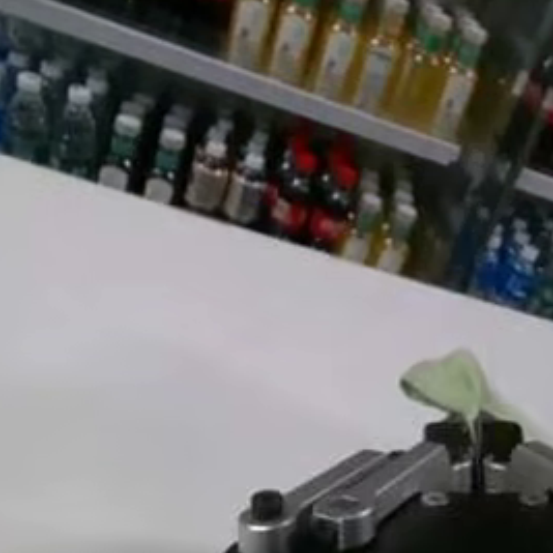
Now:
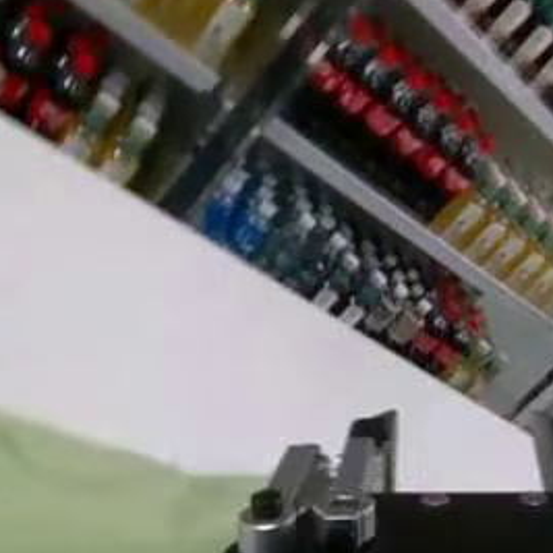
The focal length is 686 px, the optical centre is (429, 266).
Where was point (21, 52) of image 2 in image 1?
[295, 182]
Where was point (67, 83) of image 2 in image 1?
[335, 196]
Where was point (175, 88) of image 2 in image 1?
[421, 168]
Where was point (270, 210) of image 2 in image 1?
[532, 253]
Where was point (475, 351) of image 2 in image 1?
out of view
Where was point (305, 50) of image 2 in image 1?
[536, 98]
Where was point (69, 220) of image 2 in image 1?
[483, 361]
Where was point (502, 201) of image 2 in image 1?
out of view
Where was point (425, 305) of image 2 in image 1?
out of view
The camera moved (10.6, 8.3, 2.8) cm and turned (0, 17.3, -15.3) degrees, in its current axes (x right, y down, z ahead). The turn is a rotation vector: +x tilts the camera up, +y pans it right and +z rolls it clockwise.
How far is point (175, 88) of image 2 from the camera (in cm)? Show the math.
Same point in image 1: (421, 168)
Lens distortion: small
Without the rotation = (421, 168) rotated by (0, -17.3, 15.3) degrees = (237, 137)
Disparity in x = 237 - 175 = 62 px
Pixels from centre = 237 - 429 = -192 px
Depth = (focal length · move right - pixels from centre · move ahead) / disparity = (686 · 10.6 - (-192) · 2.8) / 62 = (7271.6 - (-537.6)) / 62 = 7809.2 / 62 = 126.0 cm
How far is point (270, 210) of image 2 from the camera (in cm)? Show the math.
Same point in image 1: (532, 253)
Lens distortion: small
Without the rotation = (532, 253) rotated by (0, -17.3, 15.3) degrees = (326, 253)
Disparity in x = 326 - 270 = 56 px
Pixels from centre = 326 - 429 = -103 px
Depth = (focal length · move right - pixels from centre · move ahead) / disparity = (686 · 10.6 - (-103) · 2.8) / 56 = (7271.6 - (-288.4)) / 56 = 7560 / 56 = 135.0 cm
